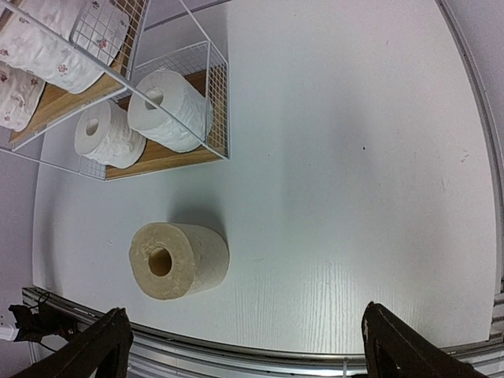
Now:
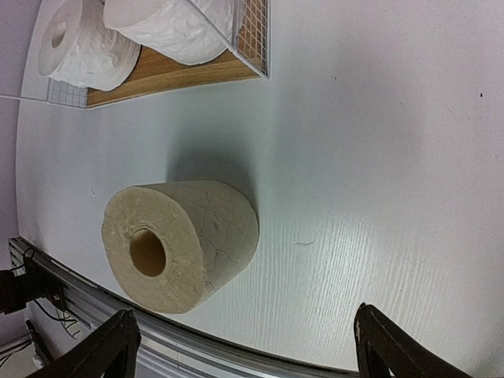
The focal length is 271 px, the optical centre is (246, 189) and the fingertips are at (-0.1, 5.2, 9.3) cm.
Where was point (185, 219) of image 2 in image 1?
[183, 237]
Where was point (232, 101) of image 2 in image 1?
[208, 175]
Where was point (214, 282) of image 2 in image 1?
[200, 274]
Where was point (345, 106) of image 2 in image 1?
[277, 171]
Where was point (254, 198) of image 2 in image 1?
[225, 234]
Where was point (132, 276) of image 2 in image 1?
[149, 279]
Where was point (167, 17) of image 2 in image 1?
[168, 126]
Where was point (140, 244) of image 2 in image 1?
[155, 258]
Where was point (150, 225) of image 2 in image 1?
[162, 244]
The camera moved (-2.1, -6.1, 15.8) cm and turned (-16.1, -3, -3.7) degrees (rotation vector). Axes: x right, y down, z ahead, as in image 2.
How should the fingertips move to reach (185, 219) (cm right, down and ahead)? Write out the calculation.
In image 1: (183, 237)
Lens distortion: small
Corrected for the turn = (183, 237) rotated by (16.1, 3, 3.7) degrees = (198, 157)
Disparity in y = 157 - 219 = -62 px
Pixels from centre = 157 - 189 = -32 px
Depth = (focal length × move down - pixels from centre × move ahead) / disparity = (271 × (-6.1) - (-32) × 15.8) / (-62) = (-1653.1 - (-505.6)) / (-62) = -1147.5 / (-62) = 18.5 cm
Right of the camera ≈ -4.3 cm
Down from the camera ≈ 2.1 cm
Offset = (right, down, depth) - fingertips = (-4.3, 2.1, 18.5) - (-0.1, 5.2, 9.3) = (-4.2, -3.1, 9.2) cm
Between the fingers? no
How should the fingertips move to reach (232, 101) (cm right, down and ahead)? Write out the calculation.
In image 1: (208, 175)
Lens distortion: small
Corrected for the turn = (208, 175) rotated by (16.1, 3, 3.7) degrees = (224, 94)
Disparity in x = 224 - 232 = -8 px, too small to triangulate
Depth ≈ 27.8 cm
Right of the camera ≈ -1.5 cm
Down from the camera ≈ -9.3 cm
Offset = (right, down, depth) - fingertips = (-1.5, -9.3, 27.8) - (-0.1, 5.2, 9.3) = (-1.4, -14.5, 18.5) cm
Between the fingers? no
